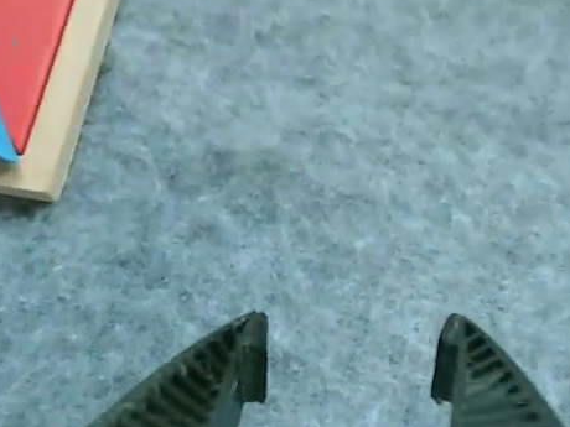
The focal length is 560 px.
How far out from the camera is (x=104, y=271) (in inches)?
6.06

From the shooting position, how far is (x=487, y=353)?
4.23 inches

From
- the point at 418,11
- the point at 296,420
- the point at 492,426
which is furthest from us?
the point at 418,11

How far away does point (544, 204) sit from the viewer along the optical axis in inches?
6.61

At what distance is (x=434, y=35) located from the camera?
0.184 meters

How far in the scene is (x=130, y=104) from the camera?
0.170 metres

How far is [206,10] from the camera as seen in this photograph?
0.182 meters

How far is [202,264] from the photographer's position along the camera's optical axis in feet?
0.512

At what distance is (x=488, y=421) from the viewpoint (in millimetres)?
89

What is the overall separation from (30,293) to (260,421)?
0.229 ft

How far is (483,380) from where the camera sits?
0.327 feet

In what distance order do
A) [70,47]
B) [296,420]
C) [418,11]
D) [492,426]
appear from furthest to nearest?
[418,11] → [70,47] → [296,420] → [492,426]

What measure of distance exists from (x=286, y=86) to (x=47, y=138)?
0.232ft

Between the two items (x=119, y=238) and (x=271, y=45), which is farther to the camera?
(x=271, y=45)

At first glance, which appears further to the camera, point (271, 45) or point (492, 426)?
point (271, 45)

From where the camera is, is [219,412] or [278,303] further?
[278,303]

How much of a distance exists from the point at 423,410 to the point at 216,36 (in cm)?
12.7

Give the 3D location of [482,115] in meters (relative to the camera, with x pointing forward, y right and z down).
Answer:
(0.176, 0.063, -0.031)

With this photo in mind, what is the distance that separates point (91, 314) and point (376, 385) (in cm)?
7.8

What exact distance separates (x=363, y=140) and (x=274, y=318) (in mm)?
61

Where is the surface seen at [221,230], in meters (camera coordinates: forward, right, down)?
(0.159, -0.018, 0.005)

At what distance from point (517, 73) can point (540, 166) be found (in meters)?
0.033

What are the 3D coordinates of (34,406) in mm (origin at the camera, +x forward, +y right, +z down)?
(142, -63, 49)
